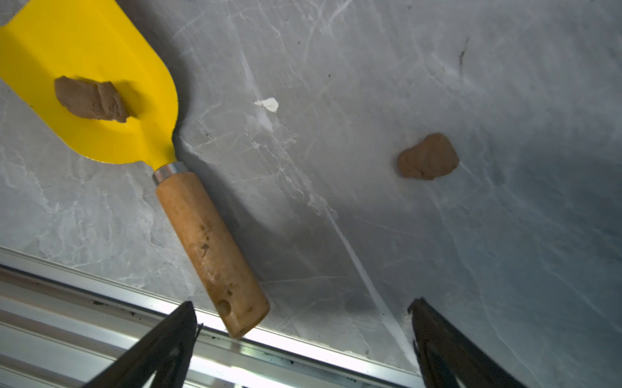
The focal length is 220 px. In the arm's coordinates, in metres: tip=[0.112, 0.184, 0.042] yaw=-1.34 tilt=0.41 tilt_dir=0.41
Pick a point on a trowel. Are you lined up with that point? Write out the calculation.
Trowel: pixel (101, 40)
Spot straight below the gripper: (310, 277)
Offset right in the picture ≈ -0.113 m
Offset up in the picture ≈ 0.123 m
Picture right, in the arm's axes = (cos(yaw), sin(yaw)) = (cos(-1.34), sin(-1.34)) = (0.229, -0.973)
Picture up, in the arm's axes = (-sin(yaw), cos(yaw)) = (0.973, 0.229)
Move = offset right × picture right + offset up × picture up = -0.113 × (0.229, -0.973) + 0.123 × (0.973, 0.229) = (0.094, 0.138) m
Target = tip + move = (0.112, 0.184) + (0.094, 0.138) = (0.206, 0.322) m
Length of the move = √(0.094² + 0.138²) = 0.167 m
Lined up (within 0.02 m)? 0.167 ≥ 0.02, so no
